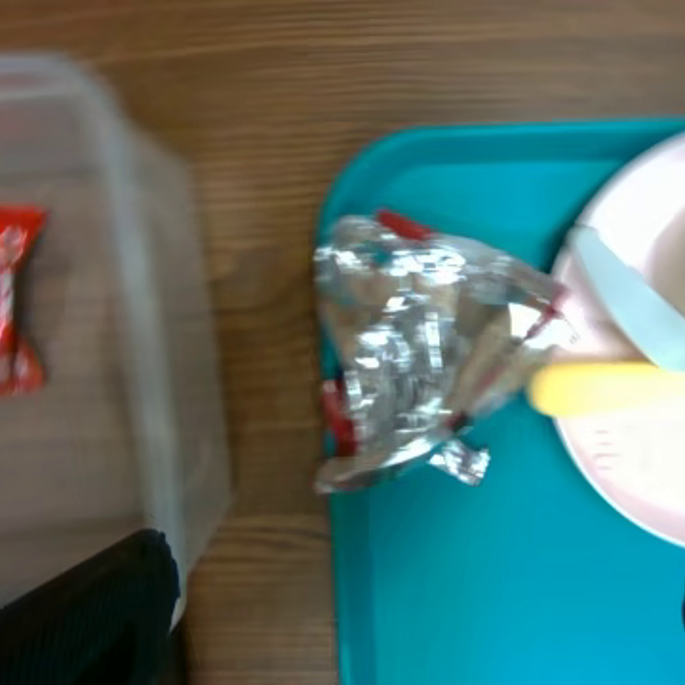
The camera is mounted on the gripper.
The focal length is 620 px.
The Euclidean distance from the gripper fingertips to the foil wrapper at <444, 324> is 0.156 metres.
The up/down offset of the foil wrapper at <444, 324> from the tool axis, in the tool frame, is 0.029 metres down.
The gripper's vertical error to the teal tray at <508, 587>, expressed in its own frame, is 0.159 metres down.
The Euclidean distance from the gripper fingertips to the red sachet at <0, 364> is 0.269 metres.
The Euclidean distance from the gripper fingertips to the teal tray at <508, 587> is 0.216 metres.
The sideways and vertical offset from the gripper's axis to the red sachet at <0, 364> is 0.195 metres left and 0.059 metres down.
